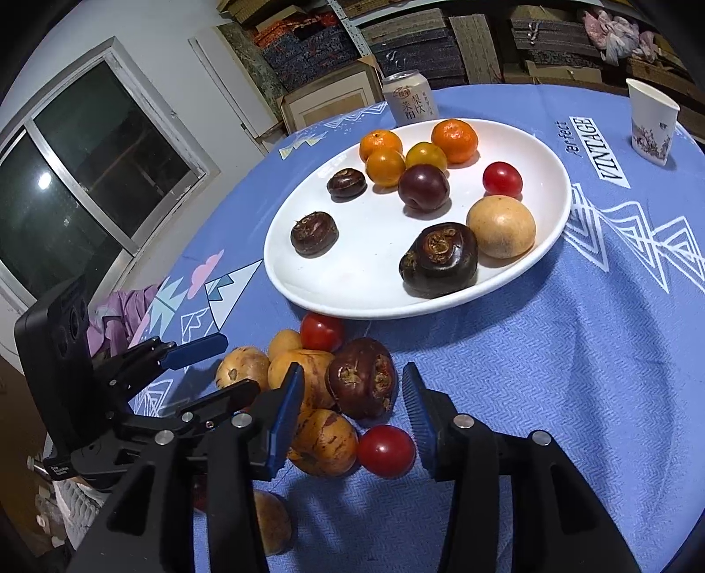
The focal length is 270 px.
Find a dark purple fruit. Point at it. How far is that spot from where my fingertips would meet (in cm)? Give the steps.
Where the fingertips would meet: pixel (356, 376), depth ~ 12.9 cm
Dark purple fruit: pixel (362, 382), depth ~ 11.9 cm
Forward = object depth - fingertip depth = 11.9 - 12.9 = -1.0 cm
Right of the fingertips ~ 0.3 cm
Down from the fingertips ~ 0.0 cm
Distance = sqrt(forward**2 + right**2 + down**2) = sqrt((-1.0)**2 + 0.3**2 + 0.0**2) = 1.0 cm
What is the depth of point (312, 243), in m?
0.219
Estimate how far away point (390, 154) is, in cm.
22.6
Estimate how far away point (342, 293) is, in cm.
19.1
